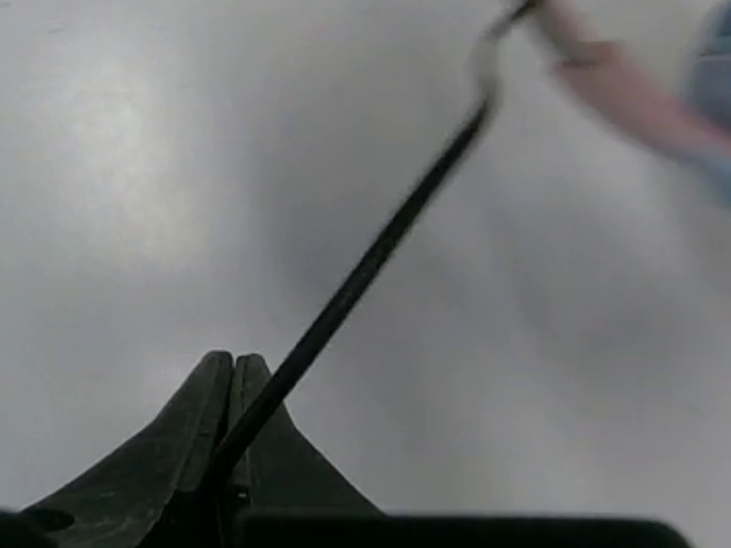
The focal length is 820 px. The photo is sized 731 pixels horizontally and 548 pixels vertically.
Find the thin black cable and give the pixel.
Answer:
(367, 269)

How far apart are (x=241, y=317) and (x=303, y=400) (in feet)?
0.13

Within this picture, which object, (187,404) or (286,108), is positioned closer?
(187,404)

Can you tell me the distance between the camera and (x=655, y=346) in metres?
0.35

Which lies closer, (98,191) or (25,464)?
(25,464)

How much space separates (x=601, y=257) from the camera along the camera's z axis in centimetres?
35.3

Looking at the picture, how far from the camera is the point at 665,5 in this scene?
0.38 metres

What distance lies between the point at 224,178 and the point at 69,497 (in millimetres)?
251

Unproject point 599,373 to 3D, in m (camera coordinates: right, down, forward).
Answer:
(0.094, 0.040, 0.343)

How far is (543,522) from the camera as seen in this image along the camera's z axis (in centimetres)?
3.5

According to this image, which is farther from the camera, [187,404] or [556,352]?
[556,352]

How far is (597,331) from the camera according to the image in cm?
34.6

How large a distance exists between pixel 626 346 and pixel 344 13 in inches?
7.16

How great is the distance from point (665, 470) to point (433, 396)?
0.326 feet

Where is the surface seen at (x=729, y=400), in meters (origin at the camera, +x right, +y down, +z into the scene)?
(0.149, 0.052, 0.354)

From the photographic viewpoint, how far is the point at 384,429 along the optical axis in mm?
318

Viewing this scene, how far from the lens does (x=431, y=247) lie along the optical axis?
0.34 m

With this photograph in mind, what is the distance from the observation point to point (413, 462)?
12.54 inches
